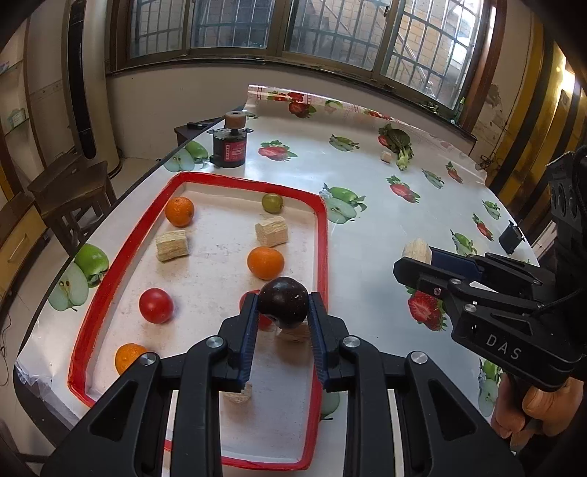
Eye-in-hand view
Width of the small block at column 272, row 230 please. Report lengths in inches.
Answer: 1.4
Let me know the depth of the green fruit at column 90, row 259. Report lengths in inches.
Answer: 7.3
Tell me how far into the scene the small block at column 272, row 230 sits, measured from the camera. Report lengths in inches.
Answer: 9.5
